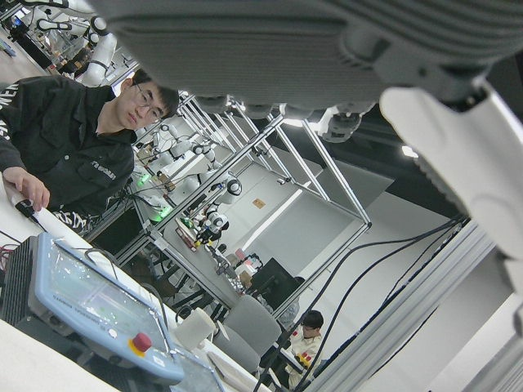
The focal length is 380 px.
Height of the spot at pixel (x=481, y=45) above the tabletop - 0.324m
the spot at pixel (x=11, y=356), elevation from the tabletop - 0.000m
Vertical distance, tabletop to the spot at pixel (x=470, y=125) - 0.320m
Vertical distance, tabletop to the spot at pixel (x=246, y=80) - 0.294m
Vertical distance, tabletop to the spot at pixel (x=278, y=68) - 0.300m
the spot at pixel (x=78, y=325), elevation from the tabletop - 0.000m
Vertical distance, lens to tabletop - 0.270m
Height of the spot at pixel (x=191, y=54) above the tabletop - 0.287m
